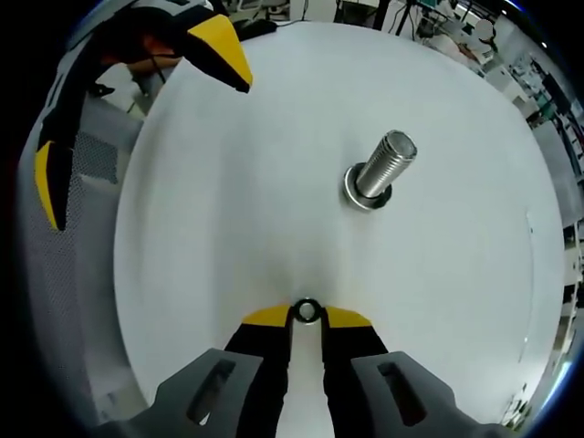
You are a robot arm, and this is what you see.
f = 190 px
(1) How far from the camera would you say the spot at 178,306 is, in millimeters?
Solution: Roughly 119mm
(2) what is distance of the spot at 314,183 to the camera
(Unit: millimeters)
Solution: Roughly 143mm
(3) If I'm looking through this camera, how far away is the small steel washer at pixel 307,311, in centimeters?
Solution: Roughly 12.1cm
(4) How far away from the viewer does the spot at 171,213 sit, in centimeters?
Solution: Roughly 13.6cm
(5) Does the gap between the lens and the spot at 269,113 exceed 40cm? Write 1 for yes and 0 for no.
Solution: 0
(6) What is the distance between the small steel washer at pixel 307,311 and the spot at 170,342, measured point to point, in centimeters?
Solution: Roughly 11.9cm
